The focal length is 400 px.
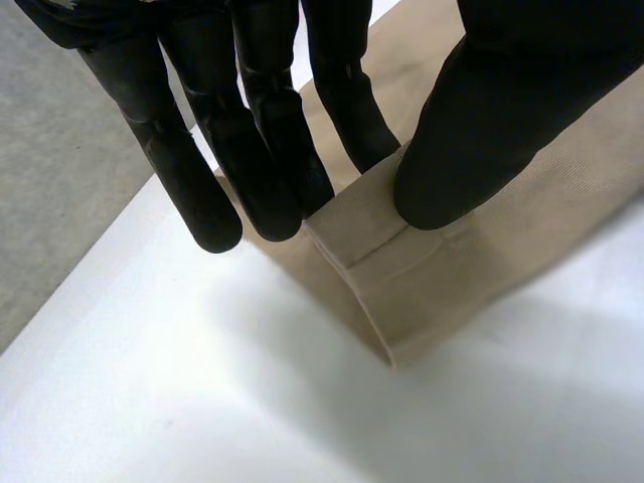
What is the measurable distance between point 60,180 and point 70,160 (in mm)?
28

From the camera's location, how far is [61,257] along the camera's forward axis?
49.0cm

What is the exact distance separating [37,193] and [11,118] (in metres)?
0.087

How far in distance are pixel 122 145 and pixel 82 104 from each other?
0.212ft

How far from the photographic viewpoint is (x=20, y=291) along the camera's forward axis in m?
0.466

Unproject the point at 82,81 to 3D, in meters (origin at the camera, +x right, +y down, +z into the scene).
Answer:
(-0.300, -0.204, 0.487)

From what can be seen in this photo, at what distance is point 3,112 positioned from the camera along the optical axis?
44.0 centimetres

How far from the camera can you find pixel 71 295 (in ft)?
1.388

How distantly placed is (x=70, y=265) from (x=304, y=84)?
0.371 m

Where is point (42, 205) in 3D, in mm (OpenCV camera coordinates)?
(-338, -47, 472)

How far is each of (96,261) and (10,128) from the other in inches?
7.11

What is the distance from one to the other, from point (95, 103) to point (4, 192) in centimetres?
15.1

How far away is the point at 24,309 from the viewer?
47.0 centimetres

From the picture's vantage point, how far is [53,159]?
47.5 cm

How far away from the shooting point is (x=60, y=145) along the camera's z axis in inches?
18.85

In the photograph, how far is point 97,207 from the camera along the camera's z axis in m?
0.512

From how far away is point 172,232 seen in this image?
34.0 centimetres

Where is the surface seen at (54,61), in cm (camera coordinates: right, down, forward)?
(-32.0, -21.9, 46.7)
